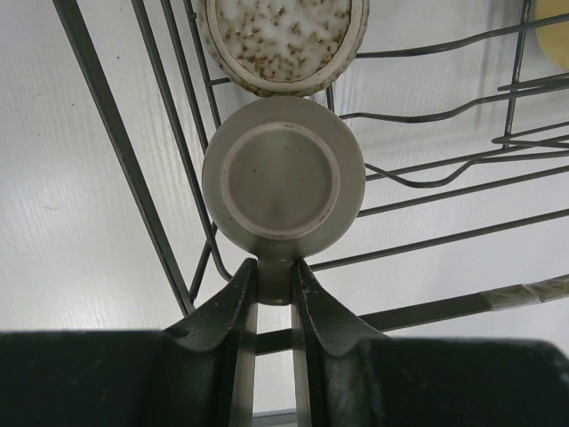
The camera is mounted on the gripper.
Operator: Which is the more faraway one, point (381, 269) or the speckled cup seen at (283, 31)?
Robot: point (381, 269)
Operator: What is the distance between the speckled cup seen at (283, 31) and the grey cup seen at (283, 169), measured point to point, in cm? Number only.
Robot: 4.6
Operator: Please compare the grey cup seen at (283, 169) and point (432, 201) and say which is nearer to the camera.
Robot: grey cup seen at (283, 169)
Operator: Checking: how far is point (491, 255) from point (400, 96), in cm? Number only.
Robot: 16.9
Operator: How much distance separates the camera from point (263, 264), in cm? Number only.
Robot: 12.7
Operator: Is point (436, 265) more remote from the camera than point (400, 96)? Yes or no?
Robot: yes
